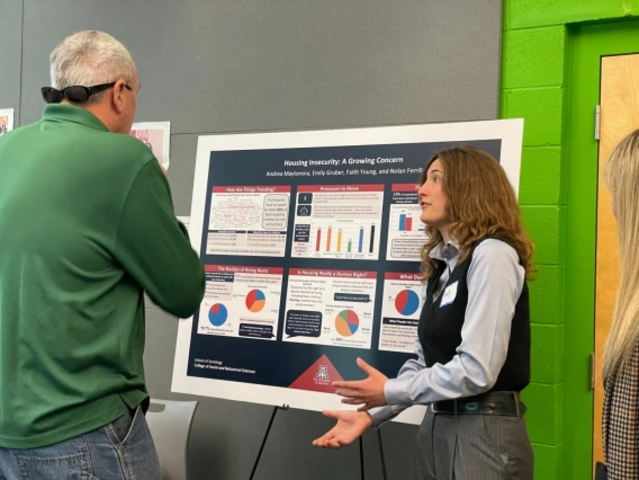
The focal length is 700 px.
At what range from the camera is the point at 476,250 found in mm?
1789

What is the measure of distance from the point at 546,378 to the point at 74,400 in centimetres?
173

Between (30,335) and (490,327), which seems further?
(490,327)

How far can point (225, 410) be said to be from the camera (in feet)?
10.5

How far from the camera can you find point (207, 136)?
268 centimetres

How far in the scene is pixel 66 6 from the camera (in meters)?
3.67

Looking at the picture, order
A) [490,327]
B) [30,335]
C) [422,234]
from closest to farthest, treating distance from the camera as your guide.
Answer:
[30,335] → [490,327] → [422,234]

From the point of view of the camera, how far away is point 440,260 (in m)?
2.01

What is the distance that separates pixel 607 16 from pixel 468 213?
113cm

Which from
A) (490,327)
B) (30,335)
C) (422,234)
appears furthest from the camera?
(422,234)

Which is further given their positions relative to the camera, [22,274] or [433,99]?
[433,99]

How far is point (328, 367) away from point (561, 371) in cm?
91

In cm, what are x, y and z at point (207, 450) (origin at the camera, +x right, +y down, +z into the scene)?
(-52, 97, 323)

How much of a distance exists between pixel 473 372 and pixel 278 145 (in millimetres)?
1204

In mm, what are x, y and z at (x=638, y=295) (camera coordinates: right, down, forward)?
(554, 96, 1213)

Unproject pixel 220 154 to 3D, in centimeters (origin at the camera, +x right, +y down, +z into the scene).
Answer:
(-38, -32, 265)

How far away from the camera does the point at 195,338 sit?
2.54 meters

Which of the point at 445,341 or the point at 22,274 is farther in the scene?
the point at 445,341

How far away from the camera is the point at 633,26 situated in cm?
250

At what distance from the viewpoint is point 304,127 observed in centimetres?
308

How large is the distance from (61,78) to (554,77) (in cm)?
175

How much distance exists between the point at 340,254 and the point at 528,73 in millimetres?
1010

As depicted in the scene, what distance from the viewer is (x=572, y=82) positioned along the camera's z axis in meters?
2.60
